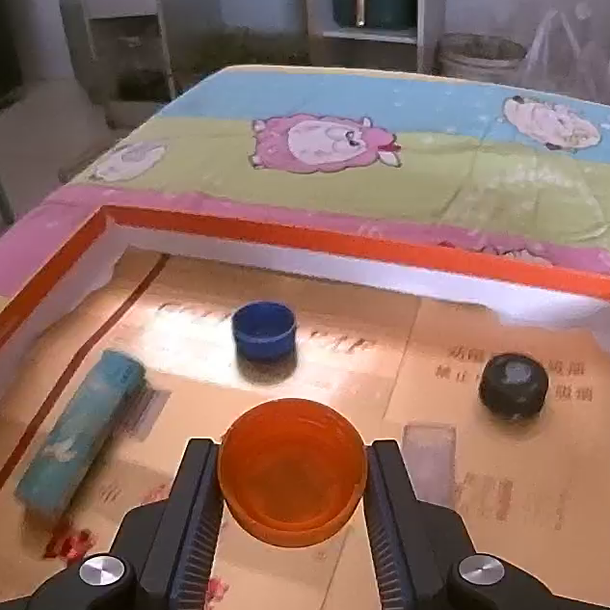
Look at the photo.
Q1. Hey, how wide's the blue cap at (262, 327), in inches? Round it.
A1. 1

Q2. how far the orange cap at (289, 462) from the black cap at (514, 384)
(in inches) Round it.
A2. 6

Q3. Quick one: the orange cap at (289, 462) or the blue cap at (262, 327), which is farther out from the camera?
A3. blue cap

